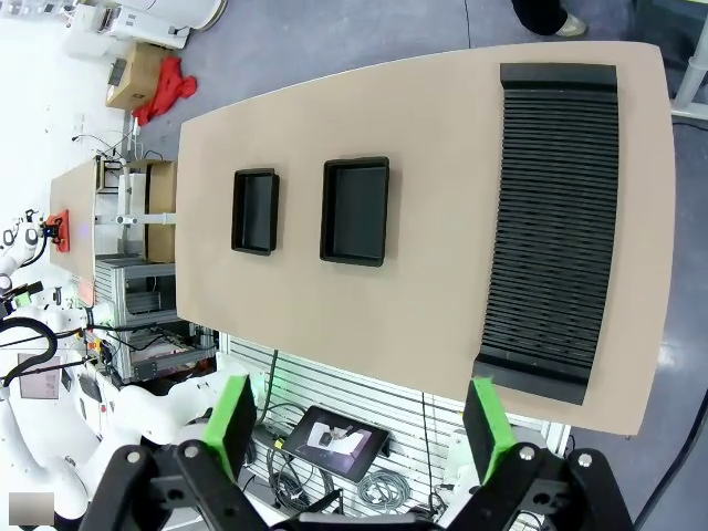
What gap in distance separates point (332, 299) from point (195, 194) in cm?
55.2

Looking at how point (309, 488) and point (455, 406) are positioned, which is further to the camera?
point (309, 488)

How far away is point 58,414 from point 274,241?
302.2 cm

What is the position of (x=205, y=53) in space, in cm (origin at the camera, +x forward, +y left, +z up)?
(240.8, 106.7, 161.2)

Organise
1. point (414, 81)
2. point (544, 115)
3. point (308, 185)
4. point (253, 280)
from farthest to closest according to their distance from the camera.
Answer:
point (253, 280)
point (308, 185)
point (414, 81)
point (544, 115)

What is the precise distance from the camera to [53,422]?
243.0 centimetres

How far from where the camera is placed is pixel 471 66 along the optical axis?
22.67 inches

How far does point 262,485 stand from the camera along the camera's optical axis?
1220 millimetres

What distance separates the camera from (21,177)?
2.362 meters

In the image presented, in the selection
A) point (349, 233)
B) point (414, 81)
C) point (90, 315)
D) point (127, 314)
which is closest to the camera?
point (414, 81)

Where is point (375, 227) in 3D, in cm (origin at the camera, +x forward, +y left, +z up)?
(71.3, -4.0, 9.0)

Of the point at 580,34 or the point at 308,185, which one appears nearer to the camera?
the point at 308,185

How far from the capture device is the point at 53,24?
222.0cm

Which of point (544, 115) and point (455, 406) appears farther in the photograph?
point (455, 406)

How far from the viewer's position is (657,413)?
1.104 m

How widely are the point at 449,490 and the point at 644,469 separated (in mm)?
1022

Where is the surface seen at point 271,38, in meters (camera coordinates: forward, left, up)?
(2.007, 0.480, 1.405)

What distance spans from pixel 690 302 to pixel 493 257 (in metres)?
1.084

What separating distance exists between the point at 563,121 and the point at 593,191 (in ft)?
0.366

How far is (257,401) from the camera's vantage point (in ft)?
3.757

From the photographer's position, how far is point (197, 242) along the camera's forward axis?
104.7cm

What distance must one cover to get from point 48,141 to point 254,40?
2.048 meters

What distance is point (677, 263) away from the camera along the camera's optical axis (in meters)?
1.054
